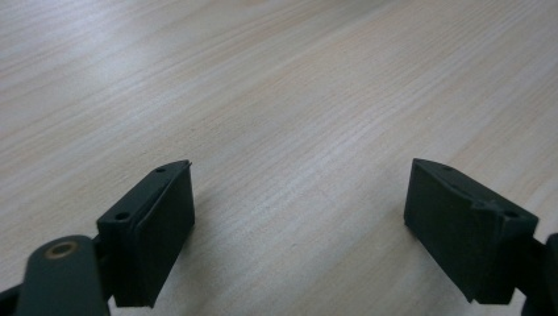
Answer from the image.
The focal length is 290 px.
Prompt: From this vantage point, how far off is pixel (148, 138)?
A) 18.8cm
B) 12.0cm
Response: B

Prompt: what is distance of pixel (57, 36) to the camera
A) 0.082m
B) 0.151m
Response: B

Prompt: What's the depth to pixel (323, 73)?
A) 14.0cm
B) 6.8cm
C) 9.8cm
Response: A

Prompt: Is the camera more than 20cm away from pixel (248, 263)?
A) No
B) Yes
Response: A

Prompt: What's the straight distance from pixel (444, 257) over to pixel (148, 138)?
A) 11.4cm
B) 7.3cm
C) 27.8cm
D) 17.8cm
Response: A

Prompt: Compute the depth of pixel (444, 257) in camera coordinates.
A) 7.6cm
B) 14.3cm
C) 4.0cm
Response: A

